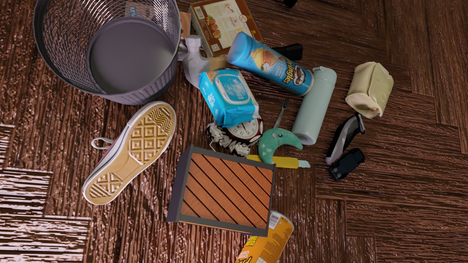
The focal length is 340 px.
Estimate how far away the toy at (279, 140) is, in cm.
78.7
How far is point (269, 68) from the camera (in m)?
0.742
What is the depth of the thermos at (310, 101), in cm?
84.7
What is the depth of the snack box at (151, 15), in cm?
78.3
